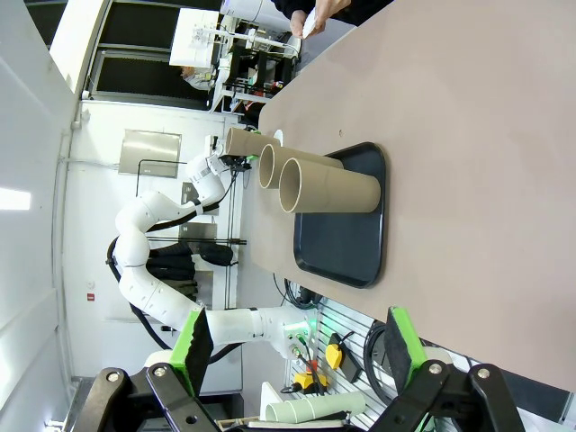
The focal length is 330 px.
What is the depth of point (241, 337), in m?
0.97
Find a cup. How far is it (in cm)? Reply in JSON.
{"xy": [312, 188], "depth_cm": 47.9}
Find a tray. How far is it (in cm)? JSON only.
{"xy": [338, 247], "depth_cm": 65.8}
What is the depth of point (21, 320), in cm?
219.8
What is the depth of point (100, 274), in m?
3.78
